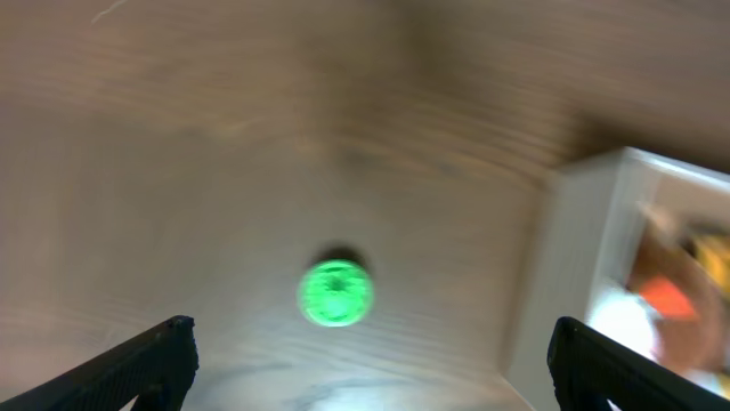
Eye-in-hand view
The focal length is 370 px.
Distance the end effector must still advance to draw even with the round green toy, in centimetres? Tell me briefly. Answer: 16.3 cm forward.
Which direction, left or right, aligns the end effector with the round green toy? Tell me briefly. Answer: left
